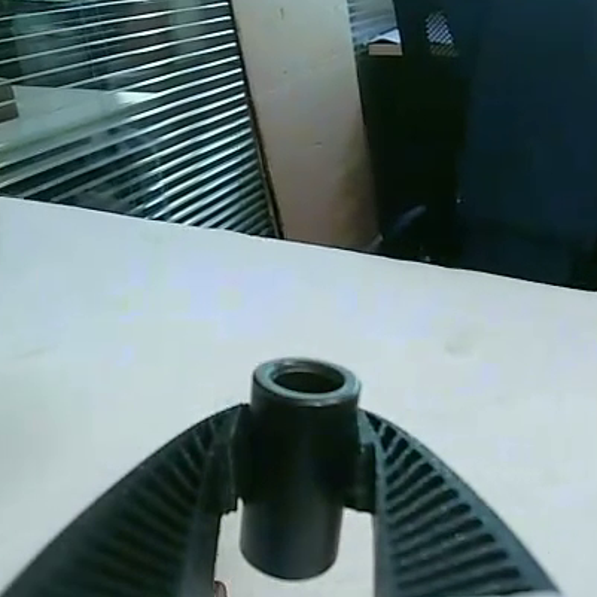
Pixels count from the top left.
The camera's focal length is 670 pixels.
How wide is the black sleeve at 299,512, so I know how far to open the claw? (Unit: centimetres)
Approximately 2.2 centimetres
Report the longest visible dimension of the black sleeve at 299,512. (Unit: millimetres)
Approximately 41 millimetres
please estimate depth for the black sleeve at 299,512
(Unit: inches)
Approximately 4.8 inches
